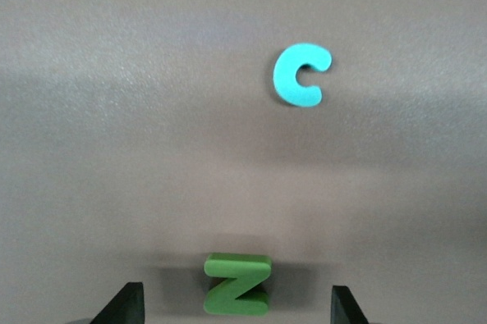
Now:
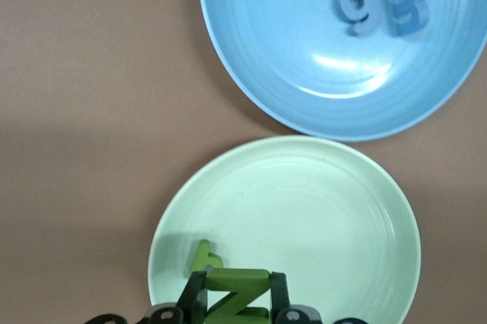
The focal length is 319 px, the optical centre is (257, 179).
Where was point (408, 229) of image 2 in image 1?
out of view
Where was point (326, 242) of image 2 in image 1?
out of view
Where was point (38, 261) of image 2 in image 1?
out of view
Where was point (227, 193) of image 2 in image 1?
out of view
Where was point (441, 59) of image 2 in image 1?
out of view
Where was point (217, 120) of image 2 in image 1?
out of view
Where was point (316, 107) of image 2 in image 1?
out of view
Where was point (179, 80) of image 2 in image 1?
out of view
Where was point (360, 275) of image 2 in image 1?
out of view
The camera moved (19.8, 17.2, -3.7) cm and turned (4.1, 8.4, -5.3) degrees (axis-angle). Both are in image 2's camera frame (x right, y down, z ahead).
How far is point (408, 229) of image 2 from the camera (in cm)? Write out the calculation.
Match in image 1: out of view, so can't triangulate
Depth ≈ 23.3 cm
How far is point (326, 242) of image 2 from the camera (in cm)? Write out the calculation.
Match in image 1: out of view, so can't triangulate
Depth ≈ 25.0 cm
